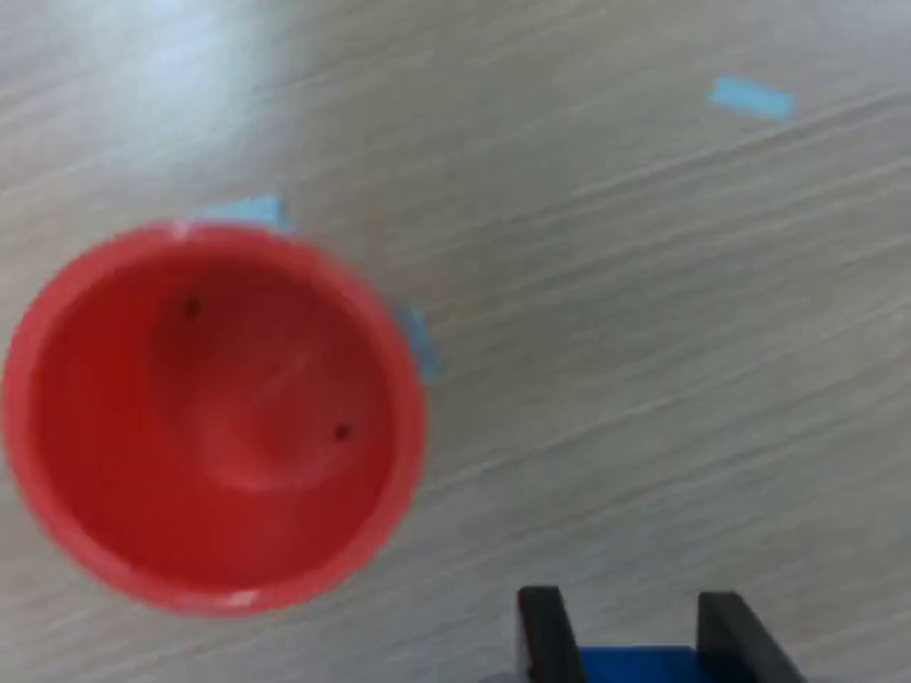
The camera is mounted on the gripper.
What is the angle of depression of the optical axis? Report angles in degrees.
80°
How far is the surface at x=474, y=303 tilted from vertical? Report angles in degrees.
90°
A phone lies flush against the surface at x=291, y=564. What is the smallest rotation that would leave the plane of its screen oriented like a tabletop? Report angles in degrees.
89°
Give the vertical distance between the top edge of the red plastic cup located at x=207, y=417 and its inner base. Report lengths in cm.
6.9 cm
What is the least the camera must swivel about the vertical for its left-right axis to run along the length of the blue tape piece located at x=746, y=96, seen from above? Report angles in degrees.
17°
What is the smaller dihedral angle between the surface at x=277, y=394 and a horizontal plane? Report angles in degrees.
1°
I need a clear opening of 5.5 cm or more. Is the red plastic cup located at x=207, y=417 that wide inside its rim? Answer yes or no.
Yes
